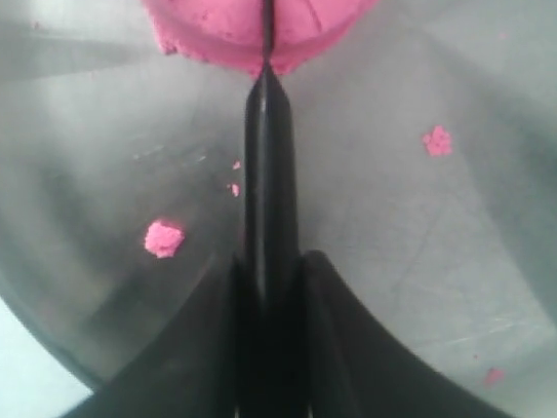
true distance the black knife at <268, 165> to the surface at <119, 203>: 5 centimeters
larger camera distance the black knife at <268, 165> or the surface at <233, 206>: the surface at <233, 206>
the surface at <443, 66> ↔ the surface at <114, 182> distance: 10 centimeters
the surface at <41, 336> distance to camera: 13 centimeters
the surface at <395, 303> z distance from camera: 15 centimeters
